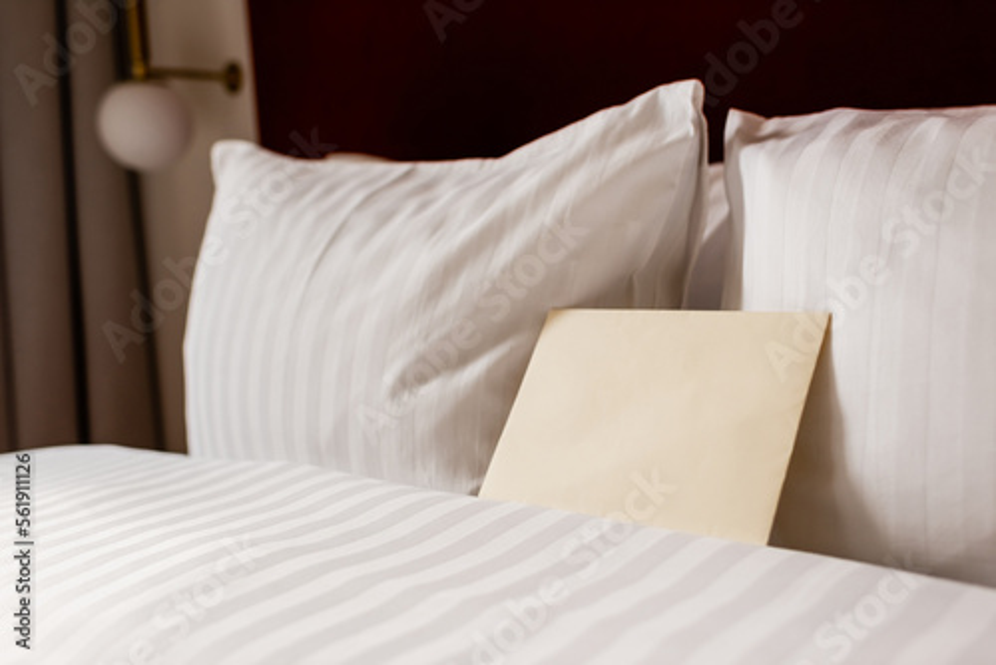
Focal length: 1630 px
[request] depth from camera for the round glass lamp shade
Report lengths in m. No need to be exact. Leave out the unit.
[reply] 2.4
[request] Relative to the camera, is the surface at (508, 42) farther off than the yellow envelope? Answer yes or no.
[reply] yes
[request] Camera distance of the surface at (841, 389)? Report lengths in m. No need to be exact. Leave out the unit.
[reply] 1.1
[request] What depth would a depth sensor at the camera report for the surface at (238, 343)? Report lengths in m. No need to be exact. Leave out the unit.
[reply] 1.5
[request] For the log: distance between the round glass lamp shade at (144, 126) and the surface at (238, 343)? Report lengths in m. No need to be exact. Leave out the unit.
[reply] 0.9
